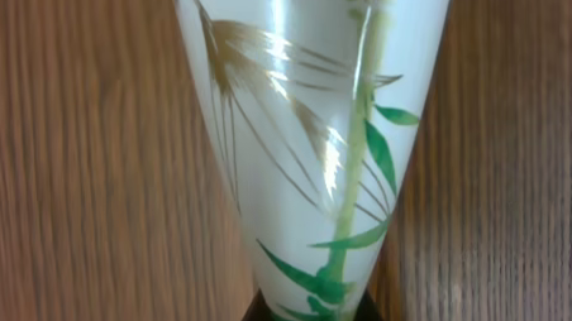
> If I'm looking through this camera, how far away is pixel (4,111) in millimetres?
approx. 223 mm
> Can you estimate how far pixel (225,236) is from pixel (90,267) in millimetres?
approx. 77 mm
> camera to pixel (496,226) distance pls
Give it in millimetres.
approx. 160 mm
> Could you work out the distance between pixel (184,191) and pixel (94,108) in millimetres?
approx. 63 mm
> What's the z-distance of pixel (184,191) from the camera in millimetres?
approx. 198 mm
> Looking at this photo, is pixel (94,108) or pixel (509,185) farther from where the picture was taken?
pixel (94,108)
> Could you check if pixel (225,236) is closer to the camera than 300 mm? Yes or no?
yes
> Let me know the depth of pixel (90,267). Give it in millimetres.
approx. 217 mm
